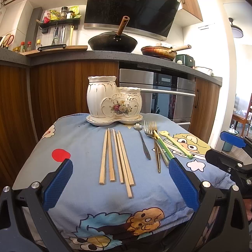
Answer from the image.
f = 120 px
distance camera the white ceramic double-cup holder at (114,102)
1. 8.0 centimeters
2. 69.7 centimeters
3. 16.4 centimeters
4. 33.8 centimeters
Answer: 4. 33.8 centimeters
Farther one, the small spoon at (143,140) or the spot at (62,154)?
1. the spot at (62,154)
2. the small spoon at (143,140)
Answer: 2. the small spoon at (143,140)
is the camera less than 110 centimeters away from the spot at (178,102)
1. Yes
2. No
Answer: 1. Yes
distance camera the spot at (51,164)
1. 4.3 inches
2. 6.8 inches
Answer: 2. 6.8 inches
